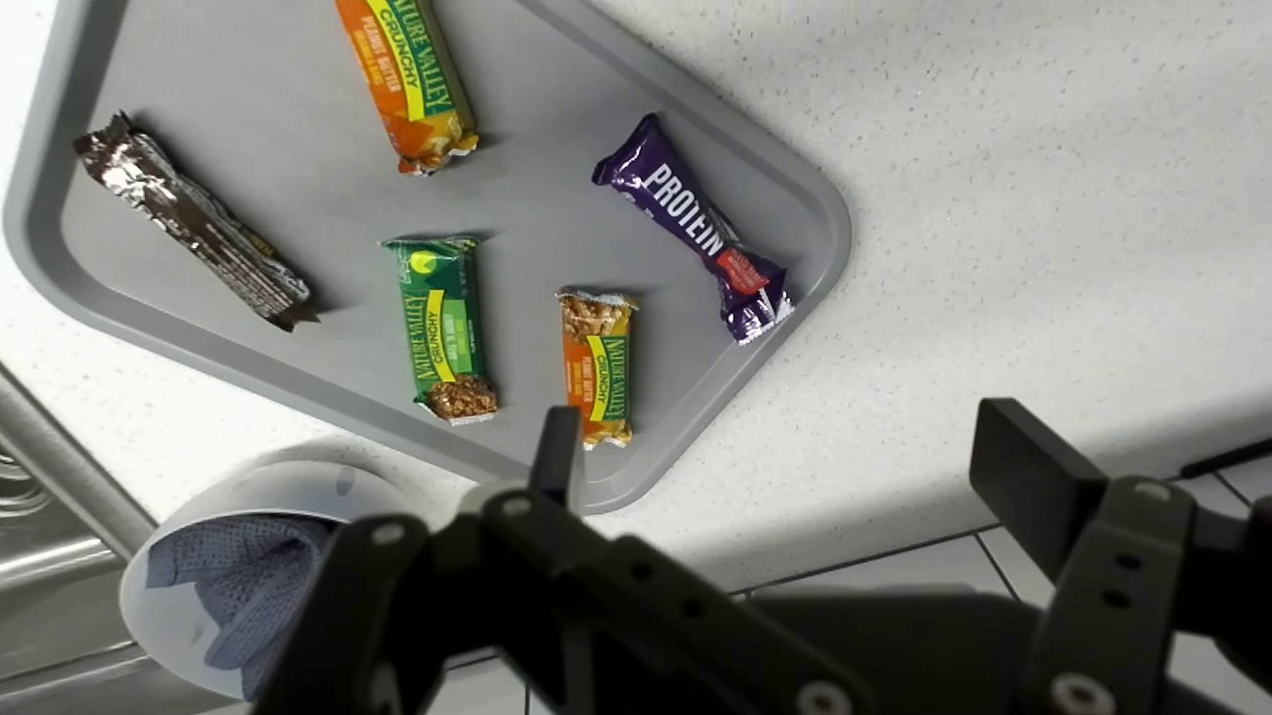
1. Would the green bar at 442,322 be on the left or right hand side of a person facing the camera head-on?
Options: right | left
right
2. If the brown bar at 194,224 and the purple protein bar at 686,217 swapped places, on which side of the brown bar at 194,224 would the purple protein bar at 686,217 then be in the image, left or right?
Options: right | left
left
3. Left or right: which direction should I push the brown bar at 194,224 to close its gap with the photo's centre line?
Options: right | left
right
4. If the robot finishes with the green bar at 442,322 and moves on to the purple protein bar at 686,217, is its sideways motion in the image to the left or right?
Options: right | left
right
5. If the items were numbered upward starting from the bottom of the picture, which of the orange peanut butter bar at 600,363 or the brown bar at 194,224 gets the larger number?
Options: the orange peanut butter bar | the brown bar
the brown bar
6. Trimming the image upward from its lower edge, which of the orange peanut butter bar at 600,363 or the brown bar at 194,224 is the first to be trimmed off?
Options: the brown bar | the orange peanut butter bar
the orange peanut butter bar
